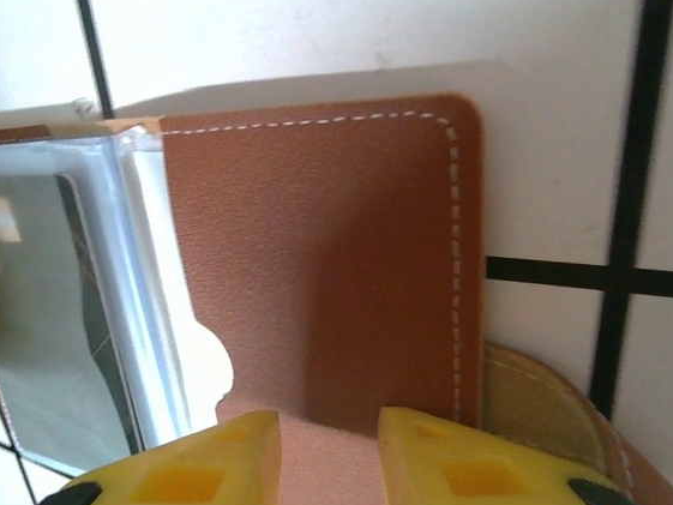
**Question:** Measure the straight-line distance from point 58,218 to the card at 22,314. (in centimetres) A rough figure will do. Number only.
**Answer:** 4

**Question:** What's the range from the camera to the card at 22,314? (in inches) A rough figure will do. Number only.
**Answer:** 5

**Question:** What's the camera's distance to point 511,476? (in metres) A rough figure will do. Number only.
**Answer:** 0.07

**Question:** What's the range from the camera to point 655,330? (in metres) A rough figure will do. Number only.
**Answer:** 0.07

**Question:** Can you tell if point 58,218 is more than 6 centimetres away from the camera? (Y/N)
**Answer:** Y.

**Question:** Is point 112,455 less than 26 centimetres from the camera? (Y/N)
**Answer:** Y.

